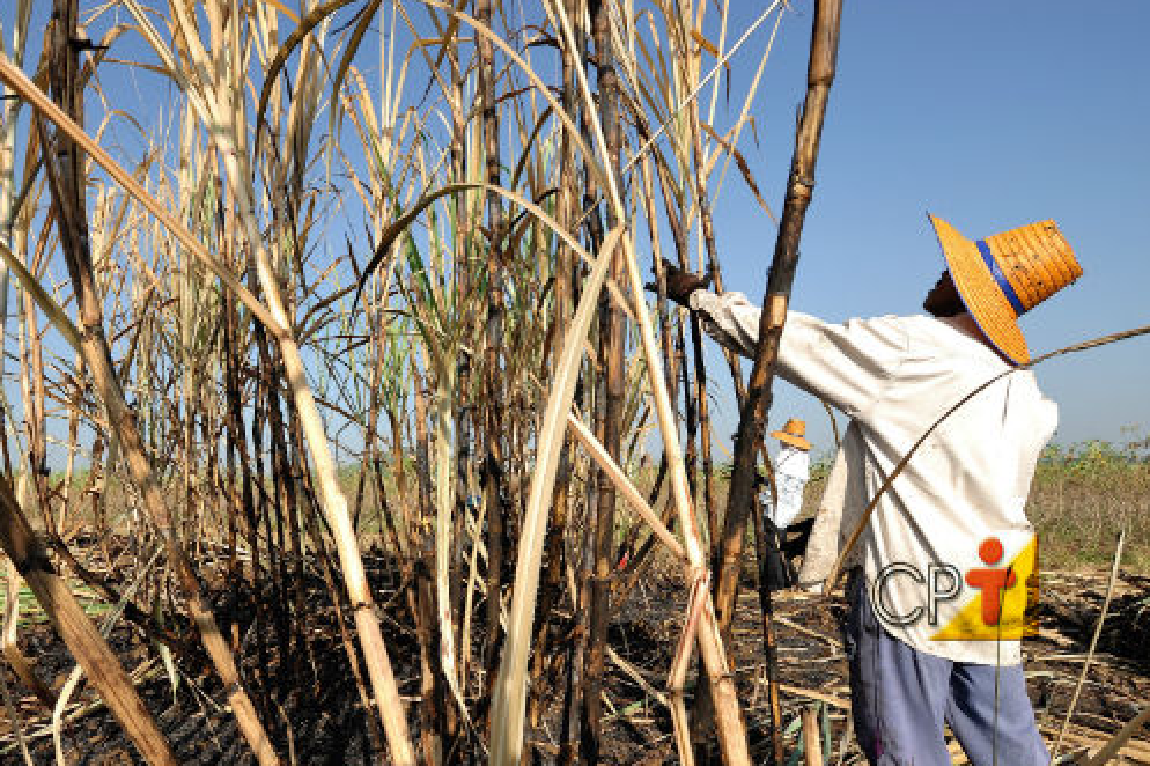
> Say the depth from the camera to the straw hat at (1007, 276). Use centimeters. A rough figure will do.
187
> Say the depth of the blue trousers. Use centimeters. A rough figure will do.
188
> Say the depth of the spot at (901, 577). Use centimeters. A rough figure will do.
187
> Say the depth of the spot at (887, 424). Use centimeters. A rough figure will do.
186
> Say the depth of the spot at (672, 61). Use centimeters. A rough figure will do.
142
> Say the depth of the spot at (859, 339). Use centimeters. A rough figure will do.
185
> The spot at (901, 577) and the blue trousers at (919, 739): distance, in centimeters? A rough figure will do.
36
